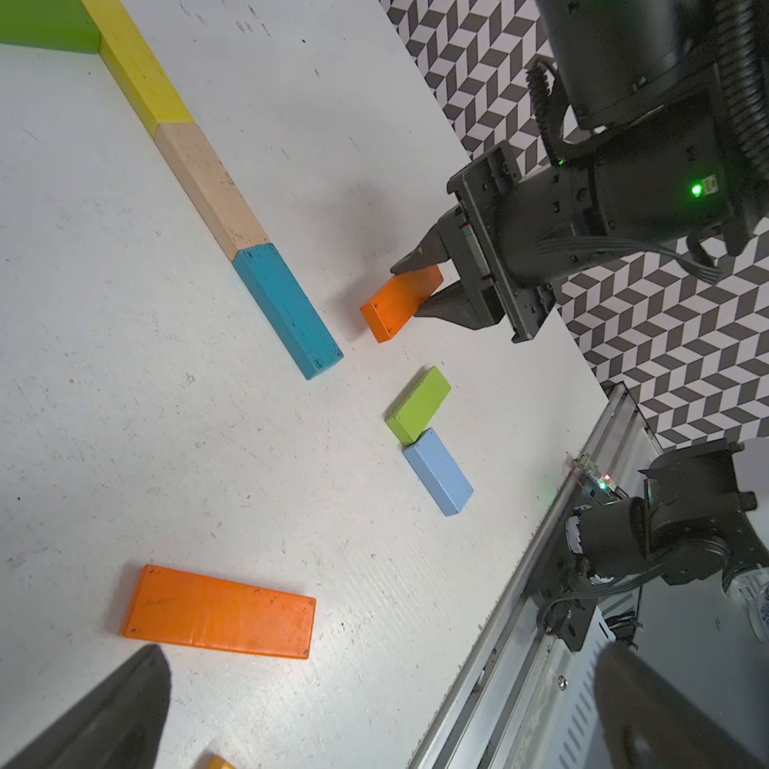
- measured depth of the green lamp at (696, 190): 188 millimetres
- end effector tip to the orange block at (400, 302) distance: 249 millimetres
- end effector lateral offset to the green lamp at (696, 190): 146 millimetres to the right
